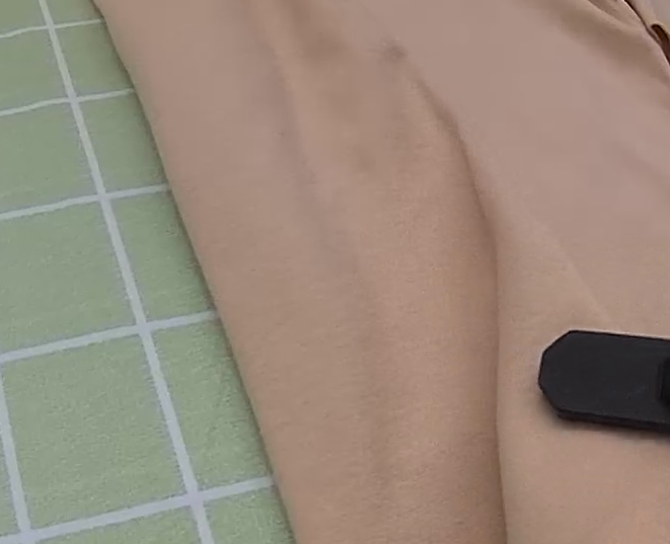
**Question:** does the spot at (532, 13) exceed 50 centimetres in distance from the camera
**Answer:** No

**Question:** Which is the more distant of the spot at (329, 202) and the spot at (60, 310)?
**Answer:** The spot at (329, 202)

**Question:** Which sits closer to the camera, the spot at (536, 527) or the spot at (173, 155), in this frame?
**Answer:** The spot at (536, 527)

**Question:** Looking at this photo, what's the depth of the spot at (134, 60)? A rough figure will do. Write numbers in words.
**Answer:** Twenty-three centimetres

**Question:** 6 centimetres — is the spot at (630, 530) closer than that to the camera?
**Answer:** No

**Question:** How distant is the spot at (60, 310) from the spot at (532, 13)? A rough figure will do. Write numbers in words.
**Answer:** Twenty-six centimetres

